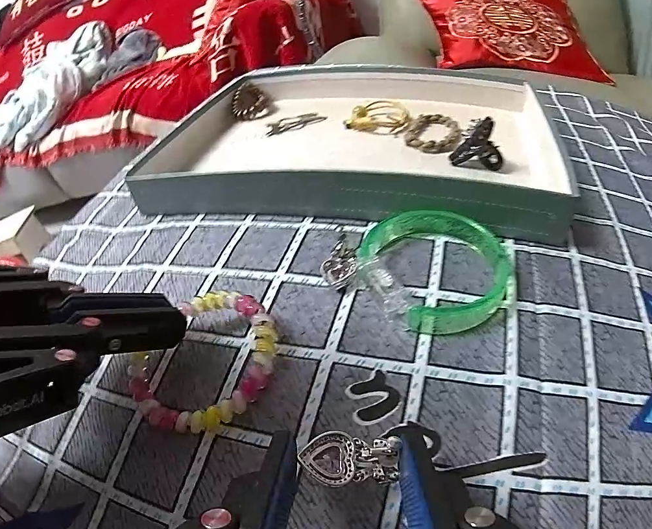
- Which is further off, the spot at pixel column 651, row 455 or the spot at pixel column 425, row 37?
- The spot at pixel column 425, row 37
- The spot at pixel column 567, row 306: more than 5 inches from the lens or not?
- Yes
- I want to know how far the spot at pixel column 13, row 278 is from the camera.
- 5.7 inches
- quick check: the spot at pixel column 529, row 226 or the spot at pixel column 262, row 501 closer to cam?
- The spot at pixel column 262, row 501
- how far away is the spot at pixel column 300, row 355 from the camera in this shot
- 6.7 inches
